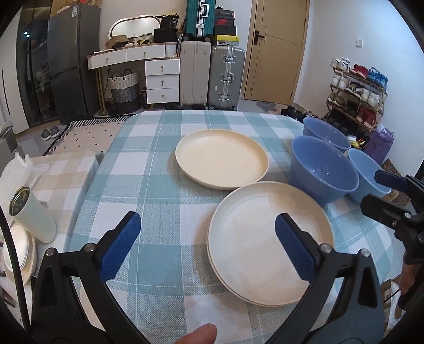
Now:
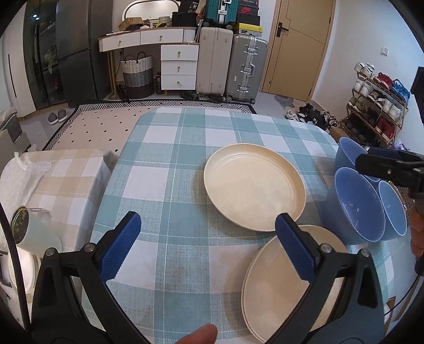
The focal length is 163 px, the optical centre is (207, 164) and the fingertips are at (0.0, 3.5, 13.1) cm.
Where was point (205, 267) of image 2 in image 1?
[176, 221]
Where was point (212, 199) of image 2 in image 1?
[184, 168]
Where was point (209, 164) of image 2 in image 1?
[181, 145]
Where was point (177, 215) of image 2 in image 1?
[154, 183]
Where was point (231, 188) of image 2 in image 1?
[200, 161]
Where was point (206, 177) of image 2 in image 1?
[178, 154]
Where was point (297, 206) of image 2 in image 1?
[261, 171]
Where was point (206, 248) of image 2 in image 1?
[177, 206]
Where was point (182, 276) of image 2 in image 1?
[156, 230]
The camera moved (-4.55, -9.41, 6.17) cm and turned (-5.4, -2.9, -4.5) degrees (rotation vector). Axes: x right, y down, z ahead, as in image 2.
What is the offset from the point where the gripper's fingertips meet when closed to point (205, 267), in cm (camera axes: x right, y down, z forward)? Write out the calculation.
In image 1: (176, 221)
Lens distortion: too large to triangulate
Depth ≈ 22.3 cm
Right of the camera ≈ -0.3 cm
Down from the camera ≈ 16.8 cm
From the fingertips = (right, down, depth) - fingertips = (-0.3, 16.8, 22.3) - (0.0, 3.5, 13.1) = (-0.3, 13.3, 9.2) cm
Would the fingertips close on that exact spot? no
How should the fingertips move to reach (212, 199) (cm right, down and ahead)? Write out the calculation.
In image 1: (184, 168)
Lens distortion: small
Without the rotation = (184, 168) rotated by (5.4, 2.9, 4.5) degrees = (193, 151)
Disparity in y = 151 - 199 = -48 px
Pixels from centre = 151 - 164 = -13 px
Depth = (focal length * move down - pixels from centre * move ahead) / disparity = (163 * (-9.41) - (-13) * 6.17) / (-48) = (-1533.83 - (-80.21)) / (-48) = -1453.62 / (-48) = 30.3 cm
Right of the camera ≈ 1.0 cm
Down from the camera ≈ 6.7 cm
From the fingertips = (right, down, depth) - fingertips = (1.0, 6.7, 30.3) - (0.0, 3.5, 13.1) = (1.0, 3.2, 17.2) cm
Would the fingertips close on that exact spot? no
